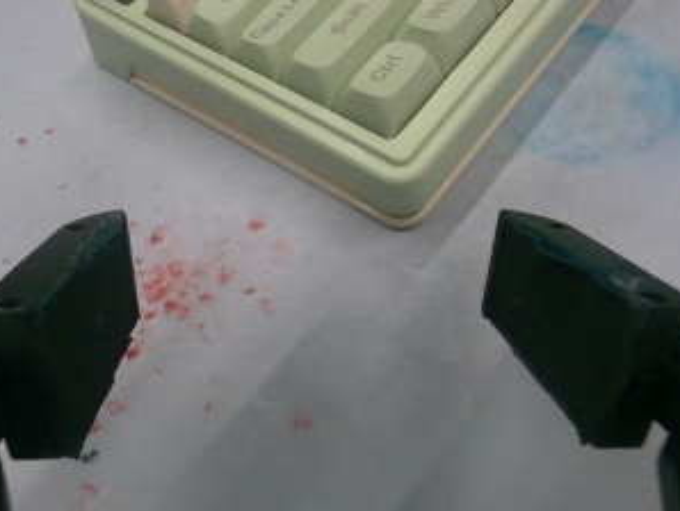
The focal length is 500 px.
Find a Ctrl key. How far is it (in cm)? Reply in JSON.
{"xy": [398, 71], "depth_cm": 11.8}
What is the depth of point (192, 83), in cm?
15.0
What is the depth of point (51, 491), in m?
0.126
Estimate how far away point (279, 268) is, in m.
0.137
